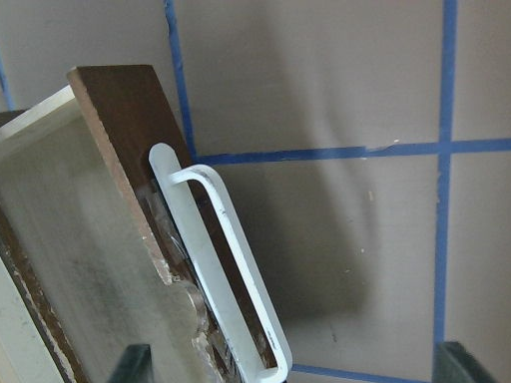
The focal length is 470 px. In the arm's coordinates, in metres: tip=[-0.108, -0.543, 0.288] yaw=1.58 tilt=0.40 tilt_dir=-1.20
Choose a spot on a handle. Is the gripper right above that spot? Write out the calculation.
Handle: pixel (260, 379)
Going straight down, the gripper lands at: (398, 177)
Offset right in the image: about -0.066 m
Offset up in the image: about -0.118 m
Image right, in the arm's axes = (cos(yaw), sin(yaw)) = (cos(1.58), sin(1.58)) = (-0.009, 1.000)
Image up, in the arm's axes = (-sin(yaw), cos(yaw)) = (-1.000, -0.009)
Move = offset right * image right + offset up * image up = -0.066 * (-0.009, 1.000) + (-0.118) * (-1.000, -0.009) = (0.119, -0.065) m
New position = tip + move = (-0.108, -0.543) + (0.119, -0.065) = (0.011, -0.608) m
Distance to move = sqrt(0.119^2 + (-0.065)^2) = 0.136 m
Lined up (within 0.02 m)? 0.136 >= 0.02, so no
